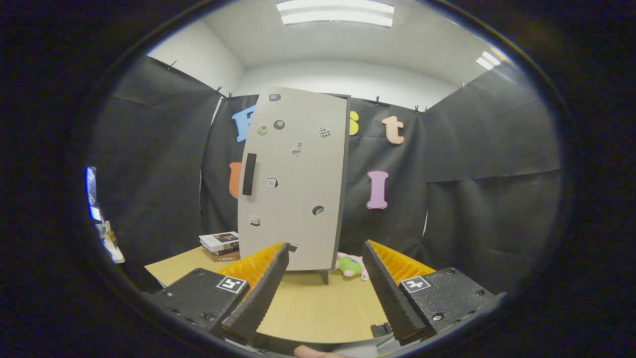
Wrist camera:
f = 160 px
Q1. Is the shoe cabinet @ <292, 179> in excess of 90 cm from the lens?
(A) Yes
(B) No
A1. (B) No

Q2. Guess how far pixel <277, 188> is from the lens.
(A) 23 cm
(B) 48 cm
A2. (B) 48 cm

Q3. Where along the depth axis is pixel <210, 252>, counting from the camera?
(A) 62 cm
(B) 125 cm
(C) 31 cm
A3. (A) 62 cm

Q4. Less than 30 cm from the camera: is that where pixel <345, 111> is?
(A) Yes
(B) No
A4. (B) No

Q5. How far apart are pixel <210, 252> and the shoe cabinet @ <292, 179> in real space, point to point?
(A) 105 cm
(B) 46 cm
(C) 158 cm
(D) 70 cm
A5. (D) 70 cm

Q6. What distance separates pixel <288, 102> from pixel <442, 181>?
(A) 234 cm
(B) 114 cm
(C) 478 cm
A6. (B) 114 cm

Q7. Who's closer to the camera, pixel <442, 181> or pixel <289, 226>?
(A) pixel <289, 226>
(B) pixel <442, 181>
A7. (A) pixel <289, 226>

